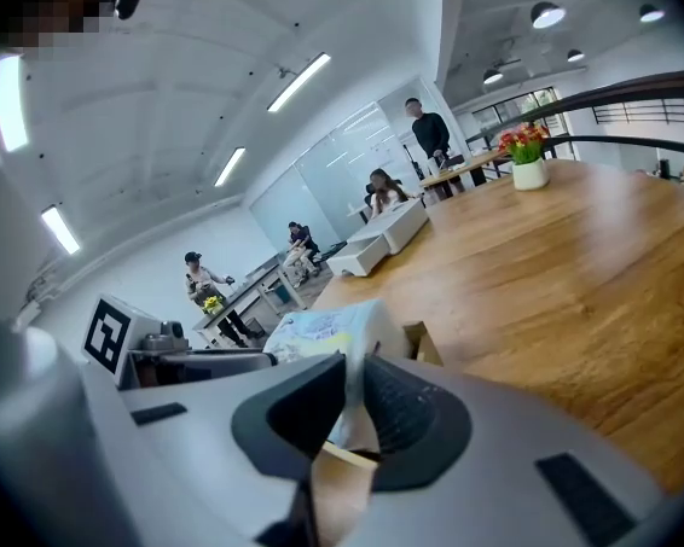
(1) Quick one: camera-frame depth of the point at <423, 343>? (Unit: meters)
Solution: 0.14
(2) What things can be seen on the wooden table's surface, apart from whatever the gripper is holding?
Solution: White boxes and a white pot of flowers
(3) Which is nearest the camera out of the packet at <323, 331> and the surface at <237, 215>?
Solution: packet at <323, 331>
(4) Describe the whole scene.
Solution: A gripper is holding a pale, soft-looking packet beside a wooden table in a bright room with white walls. On the table are white boxes and a white pot of flowers. Several people are in the background near other tables, with glass panels behind some of them and lights on the ceiling.
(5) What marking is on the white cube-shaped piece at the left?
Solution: A black and white square marker
